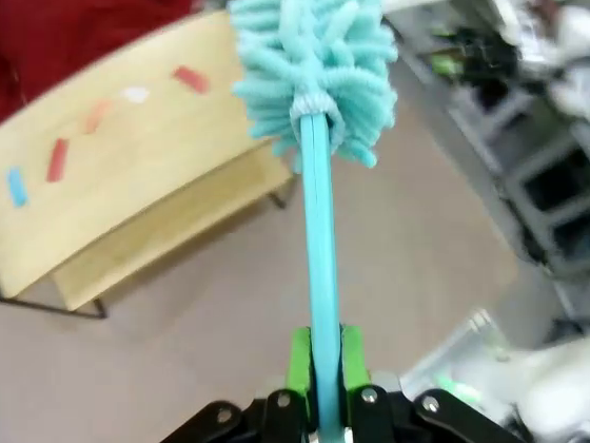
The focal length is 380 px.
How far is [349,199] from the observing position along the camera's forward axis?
2.517 feet

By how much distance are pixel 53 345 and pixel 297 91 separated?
71.2 cm

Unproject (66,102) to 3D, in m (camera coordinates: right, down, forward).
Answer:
(-0.265, -0.140, 0.376)

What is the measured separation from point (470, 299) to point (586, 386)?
326 mm

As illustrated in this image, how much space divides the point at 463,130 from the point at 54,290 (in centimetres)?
205.7

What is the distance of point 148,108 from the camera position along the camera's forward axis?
0.39 m

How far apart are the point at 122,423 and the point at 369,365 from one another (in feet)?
1.56

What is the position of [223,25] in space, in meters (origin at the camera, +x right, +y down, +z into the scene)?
(-0.090, -0.248, 0.437)

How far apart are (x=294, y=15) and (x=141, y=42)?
377 mm

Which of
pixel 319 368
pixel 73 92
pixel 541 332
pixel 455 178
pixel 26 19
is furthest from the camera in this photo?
pixel 541 332

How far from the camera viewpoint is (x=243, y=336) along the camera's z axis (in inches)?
25.99

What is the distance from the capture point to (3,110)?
57.0 centimetres

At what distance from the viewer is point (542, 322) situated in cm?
171.4

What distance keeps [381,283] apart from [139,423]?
0.53 meters

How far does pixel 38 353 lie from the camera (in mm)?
585

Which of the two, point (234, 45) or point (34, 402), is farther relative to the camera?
point (34, 402)

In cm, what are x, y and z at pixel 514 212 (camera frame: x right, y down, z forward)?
(121.2, -6.1, 187.9)

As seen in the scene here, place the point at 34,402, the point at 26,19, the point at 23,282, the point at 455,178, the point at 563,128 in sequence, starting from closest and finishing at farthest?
1. the point at 23,282
2. the point at 26,19
3. the point at 34,402
4. the point at 455,178
5. the point at 563,128

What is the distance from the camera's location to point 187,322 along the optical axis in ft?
2.14

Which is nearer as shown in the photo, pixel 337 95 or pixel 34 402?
pixel 337 95

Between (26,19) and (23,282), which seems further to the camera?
(26,19)

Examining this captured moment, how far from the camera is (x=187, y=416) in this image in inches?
23.73

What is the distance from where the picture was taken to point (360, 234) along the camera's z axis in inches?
29.51
